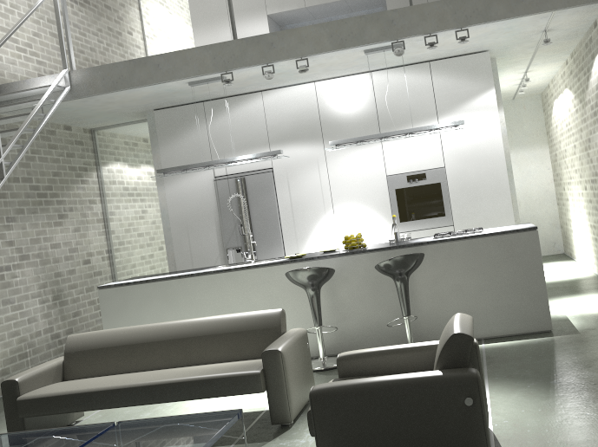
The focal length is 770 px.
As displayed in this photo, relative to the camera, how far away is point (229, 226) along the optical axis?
31.4 ft

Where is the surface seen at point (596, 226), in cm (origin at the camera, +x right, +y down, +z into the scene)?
(391, 4, 996)

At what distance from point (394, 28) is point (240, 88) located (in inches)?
90.8

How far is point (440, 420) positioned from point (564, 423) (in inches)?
44.2

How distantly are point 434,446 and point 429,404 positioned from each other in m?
0.20

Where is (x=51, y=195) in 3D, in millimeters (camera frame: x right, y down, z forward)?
(-2995, -344, 9461)

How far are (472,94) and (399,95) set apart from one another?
2.80 feet

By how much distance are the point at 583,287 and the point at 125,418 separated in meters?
5.99

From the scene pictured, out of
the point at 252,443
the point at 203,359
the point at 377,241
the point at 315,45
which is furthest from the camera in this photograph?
the point at 377,241

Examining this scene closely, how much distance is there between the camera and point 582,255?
11.7 metres

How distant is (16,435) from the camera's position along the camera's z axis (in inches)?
198

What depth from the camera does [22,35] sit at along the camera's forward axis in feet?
30.5

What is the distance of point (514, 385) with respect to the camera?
535cm

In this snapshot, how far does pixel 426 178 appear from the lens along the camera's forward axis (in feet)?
29.7

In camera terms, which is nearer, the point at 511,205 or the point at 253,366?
the point at 253,366

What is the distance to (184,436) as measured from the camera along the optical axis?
14.3ft

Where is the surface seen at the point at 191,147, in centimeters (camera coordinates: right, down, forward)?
(-135, -95, 969)

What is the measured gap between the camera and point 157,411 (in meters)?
6.28

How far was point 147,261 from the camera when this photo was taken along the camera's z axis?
10570 millimetres

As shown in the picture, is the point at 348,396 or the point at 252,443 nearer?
the point at 348,396

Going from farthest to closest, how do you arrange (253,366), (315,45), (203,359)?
1. (315,45)
2. (203,359)
3. (253,366)

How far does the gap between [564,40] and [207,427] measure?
6.66m

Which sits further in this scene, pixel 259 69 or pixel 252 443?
pixel 259 69
